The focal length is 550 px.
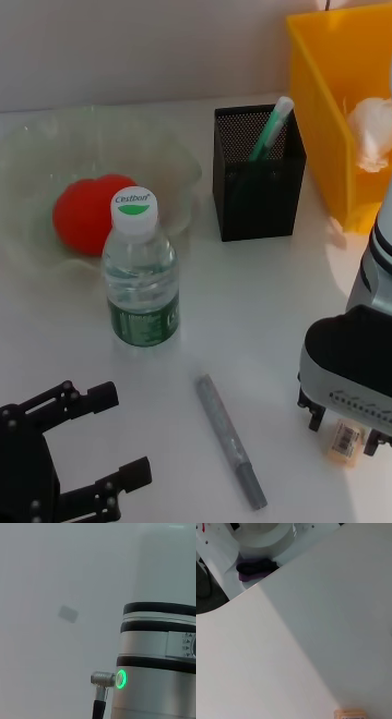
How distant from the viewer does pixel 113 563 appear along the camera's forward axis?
0.90 meters

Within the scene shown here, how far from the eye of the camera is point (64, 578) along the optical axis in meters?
0.91

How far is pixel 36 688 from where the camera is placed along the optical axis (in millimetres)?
895

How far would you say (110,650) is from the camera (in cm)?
88.3

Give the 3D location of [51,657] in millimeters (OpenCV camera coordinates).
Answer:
(-76, 60, 897)

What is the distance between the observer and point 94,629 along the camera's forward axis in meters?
0.89

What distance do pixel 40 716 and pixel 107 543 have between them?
0.30 metres

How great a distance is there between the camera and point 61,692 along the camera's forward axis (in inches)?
34.94

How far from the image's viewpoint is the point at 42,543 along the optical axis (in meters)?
0.92

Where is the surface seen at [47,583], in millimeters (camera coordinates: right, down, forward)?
(-84, -62, 912)

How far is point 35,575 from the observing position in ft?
3.01

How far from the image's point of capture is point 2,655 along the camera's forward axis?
911 millimetres

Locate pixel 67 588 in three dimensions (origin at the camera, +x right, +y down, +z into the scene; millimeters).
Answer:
(-49, -52, 906)
